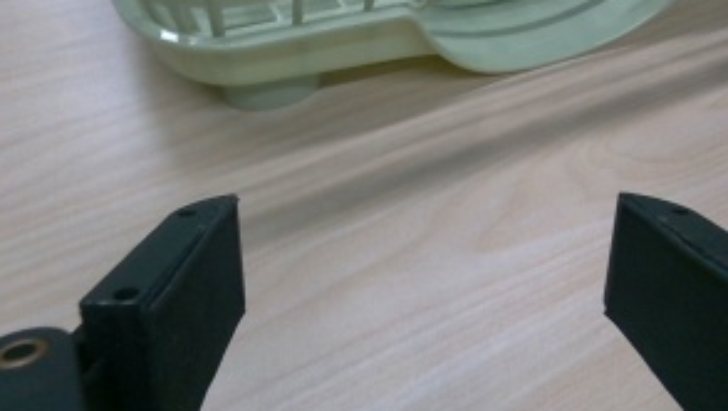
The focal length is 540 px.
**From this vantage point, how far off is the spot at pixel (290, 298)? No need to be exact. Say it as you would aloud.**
Seven inches

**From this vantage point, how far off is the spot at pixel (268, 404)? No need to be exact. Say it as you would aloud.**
Seven inches

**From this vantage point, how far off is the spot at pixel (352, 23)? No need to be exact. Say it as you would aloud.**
Eight inches

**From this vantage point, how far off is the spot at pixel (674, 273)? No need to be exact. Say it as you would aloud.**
Three inches

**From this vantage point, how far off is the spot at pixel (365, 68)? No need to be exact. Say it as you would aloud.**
Eleven inches

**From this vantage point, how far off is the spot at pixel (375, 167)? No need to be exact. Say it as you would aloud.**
Nine inches

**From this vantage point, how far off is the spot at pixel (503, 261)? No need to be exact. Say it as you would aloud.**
Eight inches

